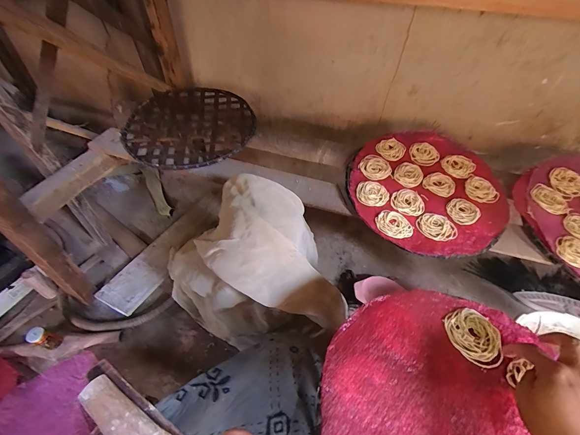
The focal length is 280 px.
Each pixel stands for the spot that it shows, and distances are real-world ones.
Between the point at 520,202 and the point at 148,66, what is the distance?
50.54 inches

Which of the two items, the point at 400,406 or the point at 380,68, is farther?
the point at 380,68

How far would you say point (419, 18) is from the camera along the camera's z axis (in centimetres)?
72.8

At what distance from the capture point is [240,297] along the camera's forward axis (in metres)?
0.573

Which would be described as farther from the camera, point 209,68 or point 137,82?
point 209,68

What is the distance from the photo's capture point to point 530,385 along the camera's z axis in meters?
0.303

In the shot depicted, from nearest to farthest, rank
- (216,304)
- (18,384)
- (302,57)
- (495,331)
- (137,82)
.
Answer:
(495,331), (216,304), (18,384), (137,82), (302,57)

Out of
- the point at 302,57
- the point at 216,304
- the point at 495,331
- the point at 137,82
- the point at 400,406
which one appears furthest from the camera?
the point at 302,57

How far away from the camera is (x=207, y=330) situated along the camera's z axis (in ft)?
2.430

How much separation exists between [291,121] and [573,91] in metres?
0.794

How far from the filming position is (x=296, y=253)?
1.699 ft

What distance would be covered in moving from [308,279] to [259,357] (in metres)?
0.164

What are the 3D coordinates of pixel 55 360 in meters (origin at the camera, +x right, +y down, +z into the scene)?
(-0.579, 0.353, 0.694)

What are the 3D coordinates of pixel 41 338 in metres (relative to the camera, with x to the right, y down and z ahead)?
(-0.572, 0.279, 0.648)

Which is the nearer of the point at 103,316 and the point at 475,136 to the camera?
the point at 103,316

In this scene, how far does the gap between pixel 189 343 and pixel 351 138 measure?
83.4 cm

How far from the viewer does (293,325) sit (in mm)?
663

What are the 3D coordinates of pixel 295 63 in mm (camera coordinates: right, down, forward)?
(17, -507, 923)

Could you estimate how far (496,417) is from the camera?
333 mm

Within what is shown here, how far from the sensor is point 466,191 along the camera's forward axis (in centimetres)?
64.5

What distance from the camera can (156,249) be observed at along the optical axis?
93.7cm

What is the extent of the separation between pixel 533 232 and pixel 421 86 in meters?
0.499

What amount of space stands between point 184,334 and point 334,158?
62.6 cm
